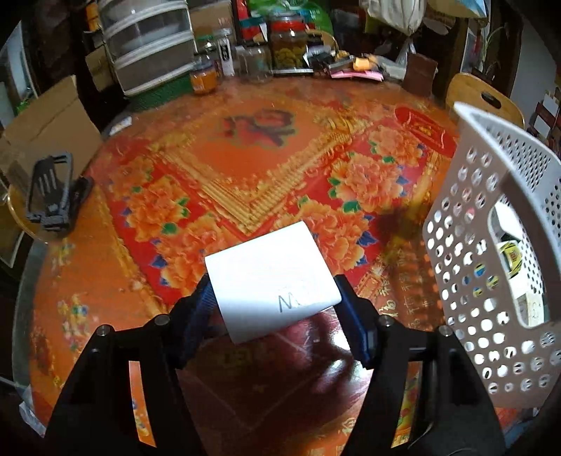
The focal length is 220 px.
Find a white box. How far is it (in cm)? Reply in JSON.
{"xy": [270, 276], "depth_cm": 10.1}
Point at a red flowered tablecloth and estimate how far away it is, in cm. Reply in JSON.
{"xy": [252, 158], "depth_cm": 26.1}
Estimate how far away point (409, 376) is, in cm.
10.7
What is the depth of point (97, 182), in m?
0.277
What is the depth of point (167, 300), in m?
0.162
